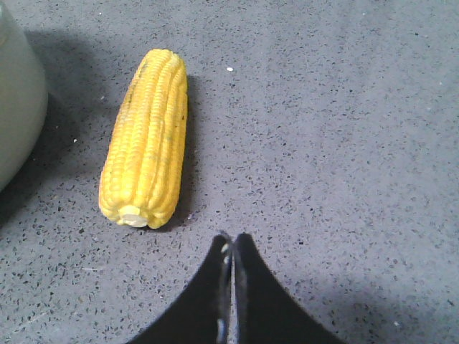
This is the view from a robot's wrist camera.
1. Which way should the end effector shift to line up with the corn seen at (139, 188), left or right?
Left, that's it.
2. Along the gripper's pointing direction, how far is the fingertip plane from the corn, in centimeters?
Roughly 9.2 centimetres ahead of the tips.
